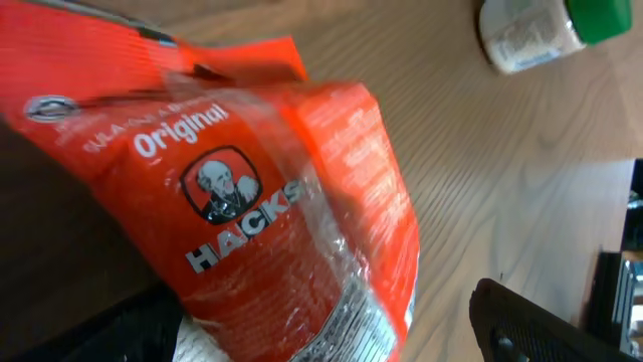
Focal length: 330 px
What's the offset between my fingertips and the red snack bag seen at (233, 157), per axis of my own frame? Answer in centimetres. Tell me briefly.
Move the gripper 2.2cm left, 4.1cm up and 0.7cm forward.
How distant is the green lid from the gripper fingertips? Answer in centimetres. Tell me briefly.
The green lid is 26.1cm away.
